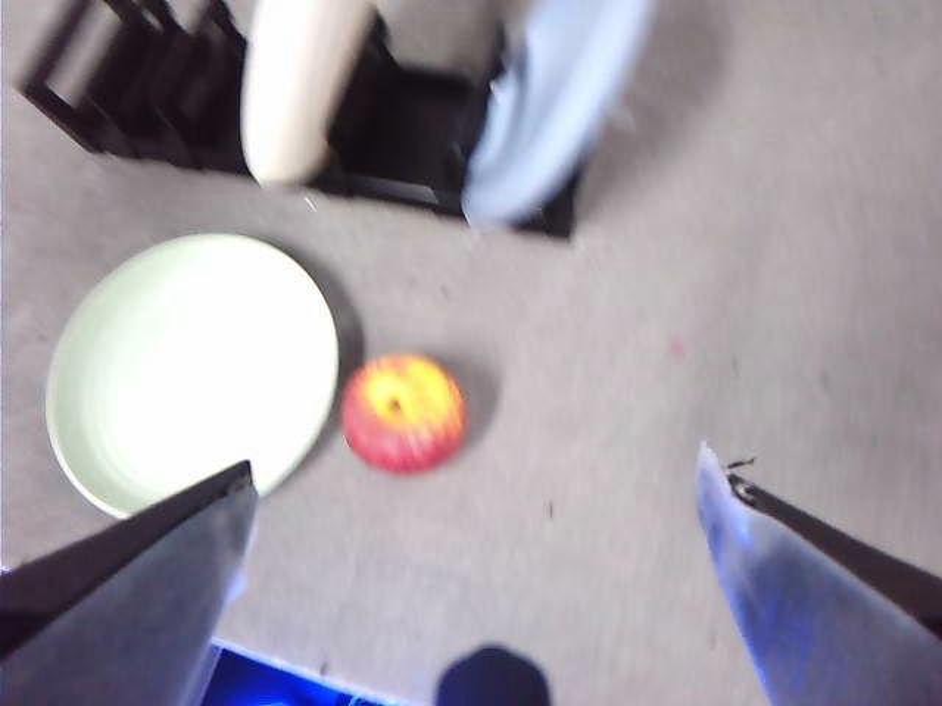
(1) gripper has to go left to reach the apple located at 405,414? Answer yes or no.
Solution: yes
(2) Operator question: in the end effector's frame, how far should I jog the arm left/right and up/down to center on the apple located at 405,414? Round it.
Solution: Left 4 cm and down 10 cm.
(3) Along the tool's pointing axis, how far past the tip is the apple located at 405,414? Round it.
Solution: Roughly 22 cm.
